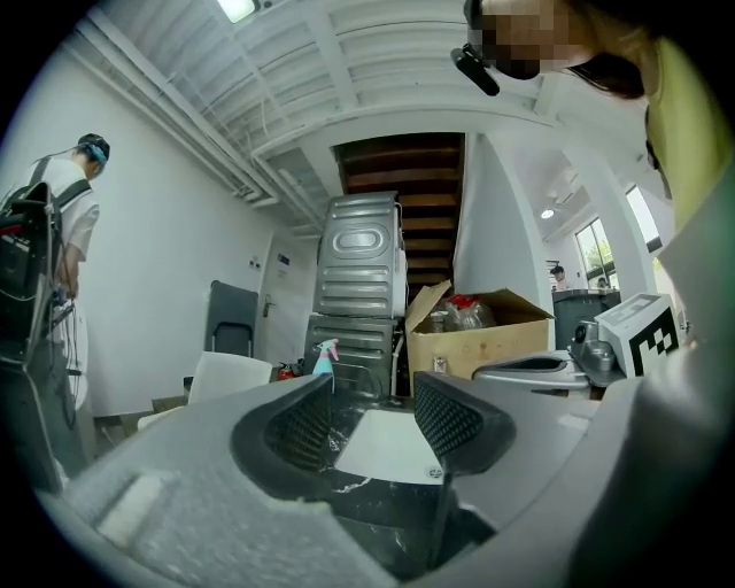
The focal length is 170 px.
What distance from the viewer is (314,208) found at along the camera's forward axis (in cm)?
216.7

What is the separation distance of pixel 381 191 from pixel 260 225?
171.5 centimetres

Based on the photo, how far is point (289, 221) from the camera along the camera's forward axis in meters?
2.702

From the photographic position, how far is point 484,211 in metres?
1.340

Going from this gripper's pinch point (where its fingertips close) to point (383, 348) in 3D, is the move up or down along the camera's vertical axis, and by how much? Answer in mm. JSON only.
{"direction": "down", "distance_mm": 249}

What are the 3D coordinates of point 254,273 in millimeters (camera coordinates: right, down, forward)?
(-1535, -225, 2070)

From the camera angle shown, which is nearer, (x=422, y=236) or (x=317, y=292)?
(x=317, y=292)

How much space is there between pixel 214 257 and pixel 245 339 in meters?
0.990

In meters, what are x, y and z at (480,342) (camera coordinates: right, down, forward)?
(0.386, 0.181, 0.527)

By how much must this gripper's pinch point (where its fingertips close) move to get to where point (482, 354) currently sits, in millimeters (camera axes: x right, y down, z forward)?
(388, 169, 411)

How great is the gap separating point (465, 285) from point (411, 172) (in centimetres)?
145.2

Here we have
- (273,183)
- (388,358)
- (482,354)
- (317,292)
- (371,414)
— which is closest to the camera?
(371,414)

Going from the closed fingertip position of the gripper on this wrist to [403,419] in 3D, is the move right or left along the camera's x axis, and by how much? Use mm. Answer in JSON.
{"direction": "right", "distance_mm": 91}

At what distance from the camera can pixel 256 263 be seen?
2.105 meters

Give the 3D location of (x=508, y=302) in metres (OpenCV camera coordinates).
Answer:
(0.575, 0.050, 0.605)

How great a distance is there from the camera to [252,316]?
6.121 ft

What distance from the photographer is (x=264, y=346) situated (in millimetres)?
2223

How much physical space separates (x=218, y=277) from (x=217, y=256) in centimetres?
23.0

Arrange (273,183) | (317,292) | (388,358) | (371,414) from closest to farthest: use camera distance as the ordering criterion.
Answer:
(371,414)
(388,358)
(317,292)
(273,183)

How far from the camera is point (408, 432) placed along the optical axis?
0.365 metres

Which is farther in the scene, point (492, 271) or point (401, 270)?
point (492, 271)

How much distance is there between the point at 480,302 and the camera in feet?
2.569

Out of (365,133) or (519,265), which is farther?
(365,133)

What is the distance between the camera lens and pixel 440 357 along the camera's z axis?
1.729 feet

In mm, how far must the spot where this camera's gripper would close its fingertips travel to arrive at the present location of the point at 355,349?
839

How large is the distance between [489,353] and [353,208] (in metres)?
1.084

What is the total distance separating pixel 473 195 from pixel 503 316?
1412mm
